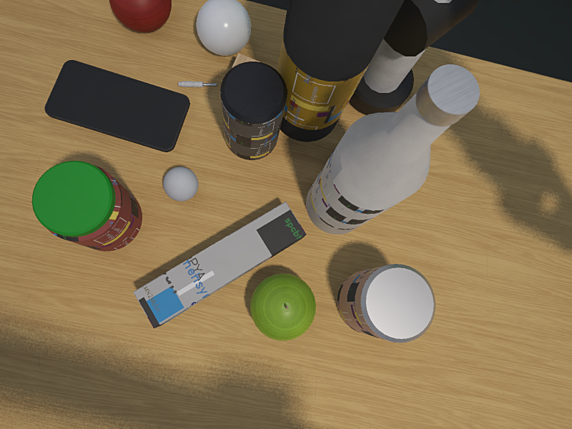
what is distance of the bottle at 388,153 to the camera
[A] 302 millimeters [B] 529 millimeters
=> A
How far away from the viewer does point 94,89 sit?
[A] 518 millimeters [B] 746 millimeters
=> A
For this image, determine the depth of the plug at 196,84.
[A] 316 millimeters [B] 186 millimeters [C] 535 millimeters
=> C
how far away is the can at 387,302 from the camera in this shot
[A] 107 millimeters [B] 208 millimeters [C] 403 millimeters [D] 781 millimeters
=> C
